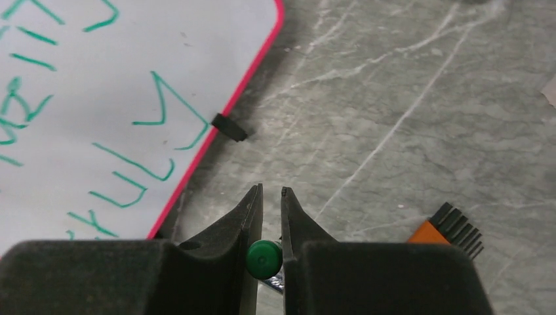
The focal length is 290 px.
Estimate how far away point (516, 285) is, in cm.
23.3
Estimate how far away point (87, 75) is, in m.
0.227
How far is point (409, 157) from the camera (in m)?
0.250
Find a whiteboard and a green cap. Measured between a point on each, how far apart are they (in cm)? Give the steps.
Whiteboard: at (124, 70), depth ≈ 23.1 cm
Green cap: at (263, 262), depth ≈ 8.5 cm
Offset in the image plane ≈ 16.1 cm
Depth offset = 23.1 − 8.5 = 14.6 cm
Total distance = √(offset in the image plane² + depth offset²) = √(16.1² + 14.6²) = 21.7 cm
